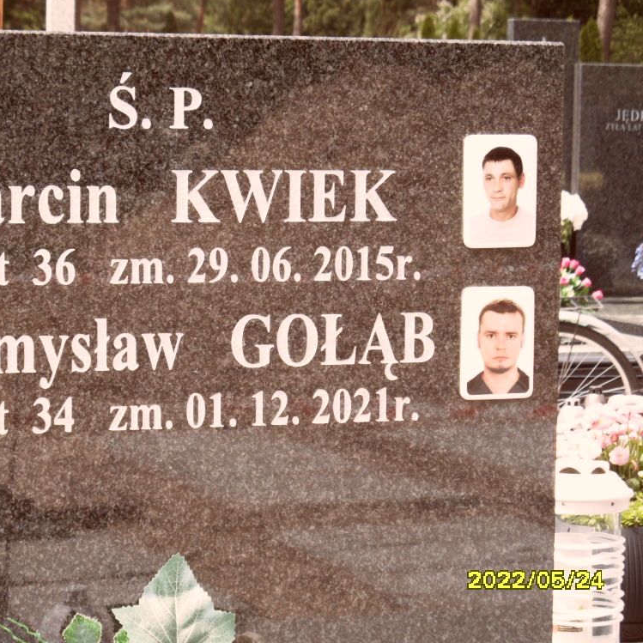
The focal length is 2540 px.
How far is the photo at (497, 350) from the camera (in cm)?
271.0
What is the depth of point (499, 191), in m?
2.695
